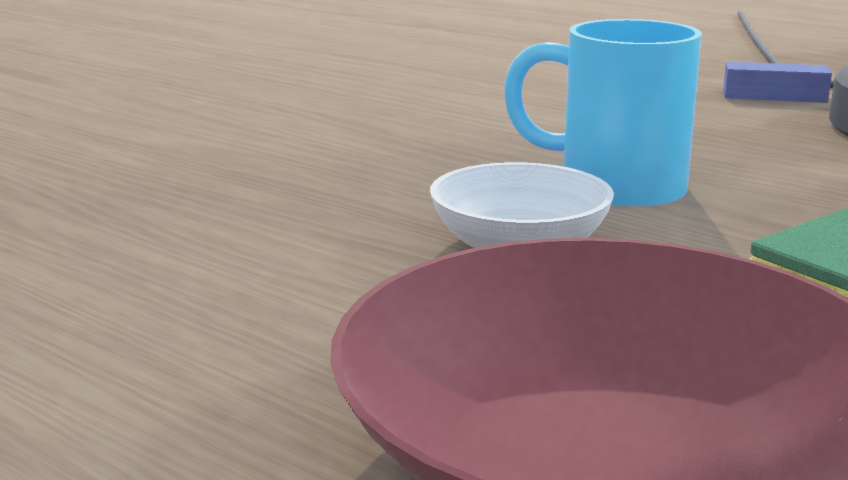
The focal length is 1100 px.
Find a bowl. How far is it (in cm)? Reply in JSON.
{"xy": [520, 202], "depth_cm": 54.4}
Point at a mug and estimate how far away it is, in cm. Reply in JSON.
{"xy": [621, 105], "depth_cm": 55.0}
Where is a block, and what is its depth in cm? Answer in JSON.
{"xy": [777, 82], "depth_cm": 76.4}
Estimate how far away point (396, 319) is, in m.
0.378
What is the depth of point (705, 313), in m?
0.400
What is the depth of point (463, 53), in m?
0.918
